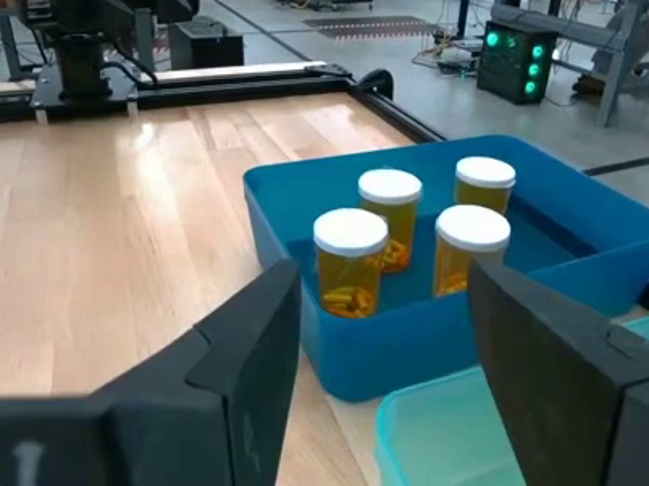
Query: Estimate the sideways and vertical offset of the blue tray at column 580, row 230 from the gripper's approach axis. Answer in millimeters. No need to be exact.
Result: The in-plane displacement from the gripper axis to the blue tray at column 580, row 230 amounts to 177 millimetres to the right and 117 millimetres down.
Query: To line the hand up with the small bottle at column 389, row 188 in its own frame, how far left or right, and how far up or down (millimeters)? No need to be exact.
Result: Move 21 millimetres to the right and 70 millimetres down.
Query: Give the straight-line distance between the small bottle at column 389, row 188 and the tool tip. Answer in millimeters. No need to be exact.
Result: I estimate 265 millimetres.
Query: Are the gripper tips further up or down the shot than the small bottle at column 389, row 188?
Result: The gripper tips are further down in the shot.
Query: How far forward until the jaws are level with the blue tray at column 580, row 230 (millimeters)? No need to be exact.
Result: It's 287 millimetres.
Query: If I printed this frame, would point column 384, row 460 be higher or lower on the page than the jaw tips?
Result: Point column 384, row 460 is lower in the frame.
